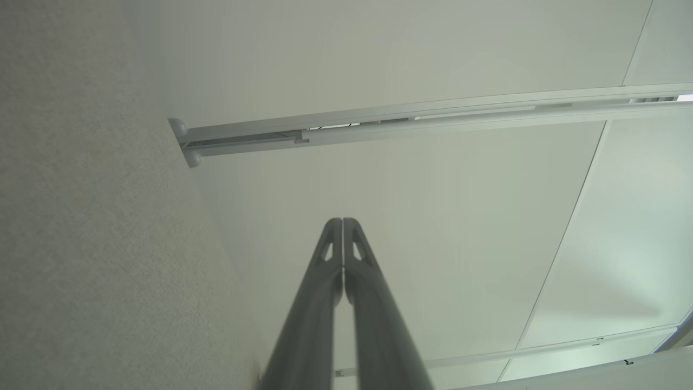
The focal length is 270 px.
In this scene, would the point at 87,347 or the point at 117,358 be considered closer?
the point at 87,347

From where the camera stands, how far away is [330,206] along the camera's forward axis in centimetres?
70.4

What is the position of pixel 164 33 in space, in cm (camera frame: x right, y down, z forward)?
(-31.5, -30.2, 44.4)

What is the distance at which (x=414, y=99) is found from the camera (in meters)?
0.575

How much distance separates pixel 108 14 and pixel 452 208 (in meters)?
0.750

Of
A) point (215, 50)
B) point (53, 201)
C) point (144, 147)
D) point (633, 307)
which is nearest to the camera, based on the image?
point (53, 201)

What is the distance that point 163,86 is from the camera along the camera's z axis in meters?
0.491

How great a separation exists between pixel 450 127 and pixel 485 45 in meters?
0.170

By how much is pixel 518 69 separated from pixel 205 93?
65.3 cm

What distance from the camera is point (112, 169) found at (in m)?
0.229

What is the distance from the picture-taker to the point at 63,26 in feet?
0.624

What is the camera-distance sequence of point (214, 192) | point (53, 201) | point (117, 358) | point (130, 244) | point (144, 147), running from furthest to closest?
point (214, 192) > point (144, 147) > point (130, 244) > point (117, 358) > point (53, 201)

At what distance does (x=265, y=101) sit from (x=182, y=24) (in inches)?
7.17

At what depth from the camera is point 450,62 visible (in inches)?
21.18

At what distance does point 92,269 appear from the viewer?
0.192 metres

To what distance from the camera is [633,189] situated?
2.338 feet

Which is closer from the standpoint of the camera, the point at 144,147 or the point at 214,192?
the point at 144,147

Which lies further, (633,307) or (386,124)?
(633,307)

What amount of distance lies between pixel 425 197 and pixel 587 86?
0.445 m

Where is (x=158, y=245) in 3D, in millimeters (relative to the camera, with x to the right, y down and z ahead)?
(-200, 41, 278)

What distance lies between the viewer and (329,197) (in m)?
0.689

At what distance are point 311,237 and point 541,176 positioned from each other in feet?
2.177

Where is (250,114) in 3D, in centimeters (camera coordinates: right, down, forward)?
(-19.8, -19.3, 54.8)
